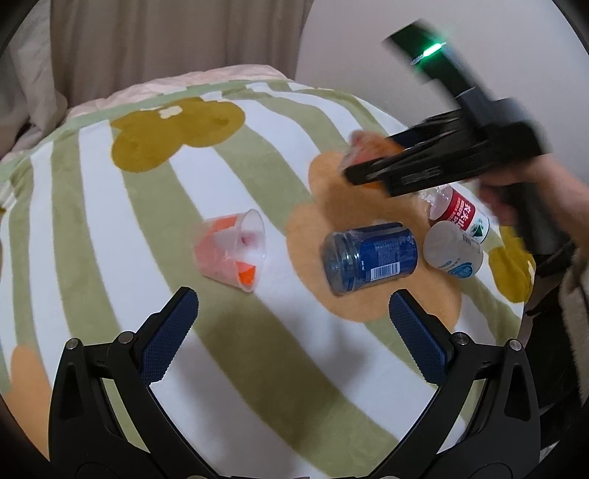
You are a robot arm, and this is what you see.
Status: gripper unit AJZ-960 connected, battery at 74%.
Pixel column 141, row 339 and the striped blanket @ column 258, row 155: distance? 0.301 m.
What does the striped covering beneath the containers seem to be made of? Fabric
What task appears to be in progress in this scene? A person appears to be using a hand-held gripper to pick up or place small containers on a striped cloth surface.
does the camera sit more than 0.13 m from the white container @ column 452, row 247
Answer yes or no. Yes.
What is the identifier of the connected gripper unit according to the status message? The connected gripper unit is identified as AJZ-960.
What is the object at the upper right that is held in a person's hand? A black hand-held gripper device
